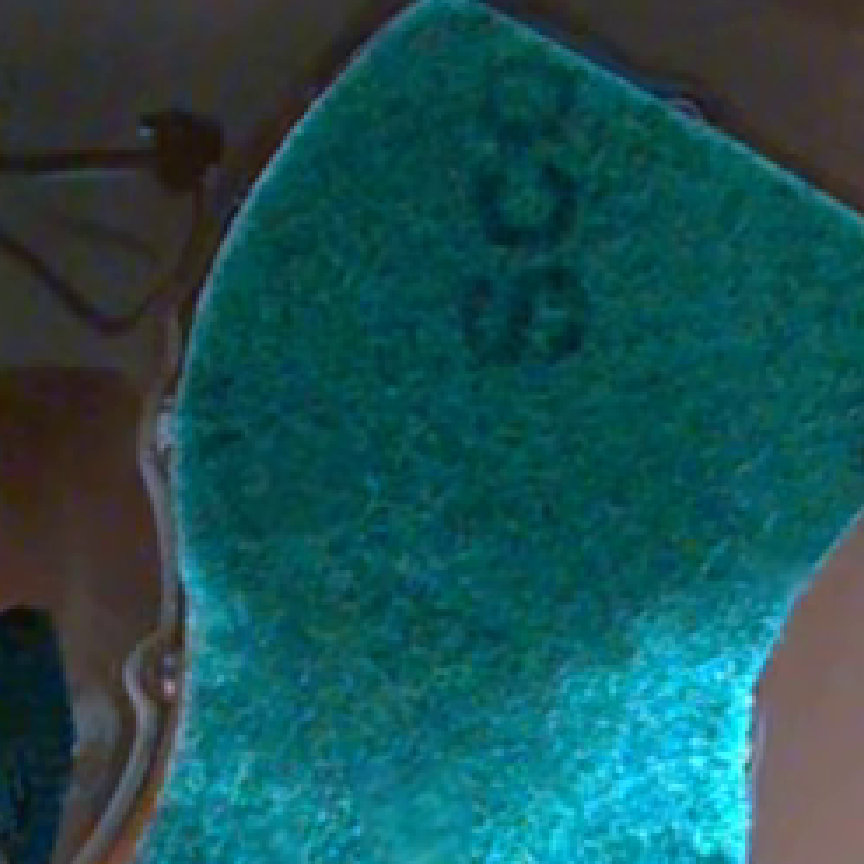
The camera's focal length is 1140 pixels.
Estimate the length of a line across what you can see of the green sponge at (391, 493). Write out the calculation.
Physical span ≈ 6.3 cm
Opposite edges: (190, 377), (750, 702)
Span in the image = sqrt((750 - 190)^2 + (702 - 377)^2) = 647 px
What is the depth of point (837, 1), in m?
0.12
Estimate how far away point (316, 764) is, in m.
0.10
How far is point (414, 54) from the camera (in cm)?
9.5
